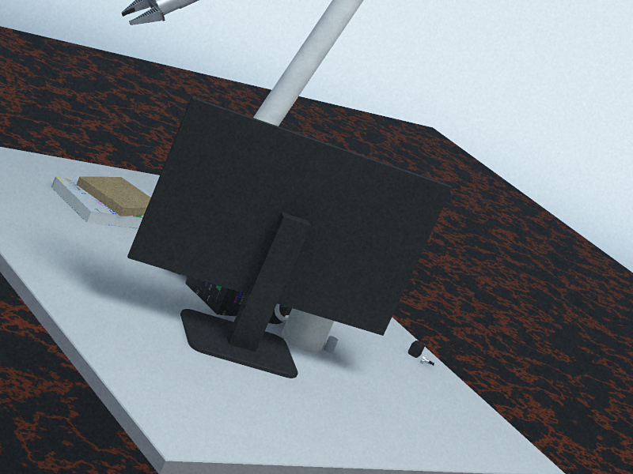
> Which is closest to the camera between pixel 473,374 and the cap at 331,344?
The cap at 331,344 is closest.
> I'm checking: the charger at 416,348 further than 600 centimetres from the camera? True or false?
false
> From the camera, how far is pixel 211,236? Report lengths in centimetres. No need to be exact.
I'd say 288 centimetres.
